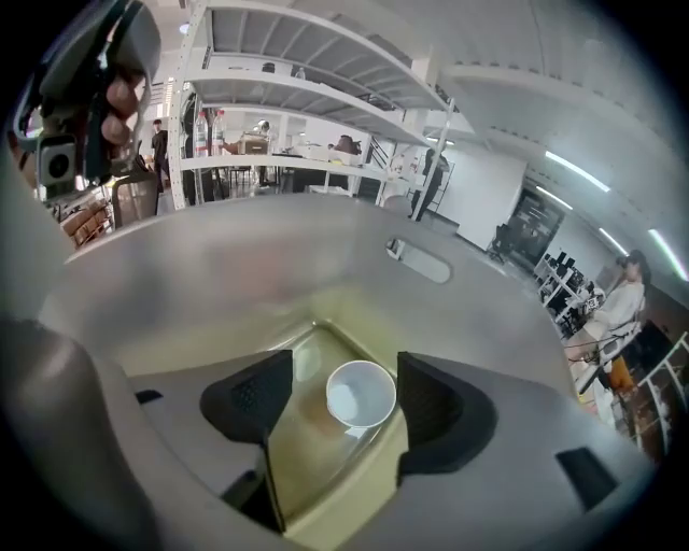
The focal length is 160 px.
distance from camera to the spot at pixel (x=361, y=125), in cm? 117.7 cm
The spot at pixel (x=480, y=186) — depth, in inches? 141.9 in
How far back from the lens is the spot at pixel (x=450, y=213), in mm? 4597 mm
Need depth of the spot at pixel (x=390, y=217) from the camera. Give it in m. 0.184 m
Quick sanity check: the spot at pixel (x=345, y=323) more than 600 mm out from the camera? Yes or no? No
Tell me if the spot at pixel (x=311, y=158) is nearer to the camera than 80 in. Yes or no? Yes
